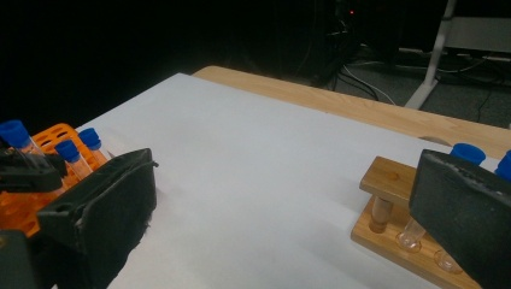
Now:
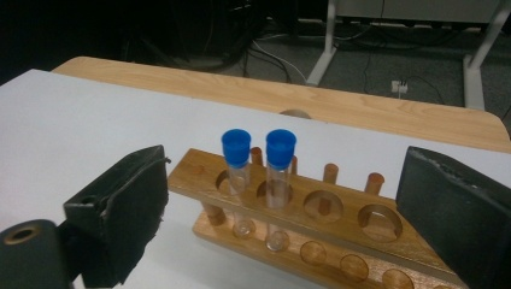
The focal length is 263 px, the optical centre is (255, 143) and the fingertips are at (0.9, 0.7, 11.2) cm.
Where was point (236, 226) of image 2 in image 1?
[399, 238]
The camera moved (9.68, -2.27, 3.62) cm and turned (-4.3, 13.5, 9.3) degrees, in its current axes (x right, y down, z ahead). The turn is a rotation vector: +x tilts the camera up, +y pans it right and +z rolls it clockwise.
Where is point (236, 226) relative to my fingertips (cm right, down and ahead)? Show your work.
Same point in image 1: (399, 238)
Lens distortion: small
Without the rotation = (399, 238) rotated by (4.3, -13.5, -9.3) degrees = (335, 192)
Shift in x = 335 - 236 = 99 px
Pixels from centre = 335 - 255 = 80 px
Depth = (focal length * move right - pixels from centre * move ahead) / shift = (263 * 9.68 - 80 * 3.62) / 99 = (2545.84 - 289.6) / 99 = 2256.24 / 99 = 22.8 cm
Right of the camera = (x - centre x) * depth / focal length = (236 - 255) * 22.8 / 263 = -1.6 cm
Down from the camera = (y - centre y) * depth / focal length = (226 - 143) * 22.8 / 263 = 7.2 cm
Offset = (right, down, depth) - fingertips = (-1.6, 7.2, 22.8) - (0.9, 0.7, 11.2) = (-2.5, 6.5, 11.6) cm
Between the fingers? no
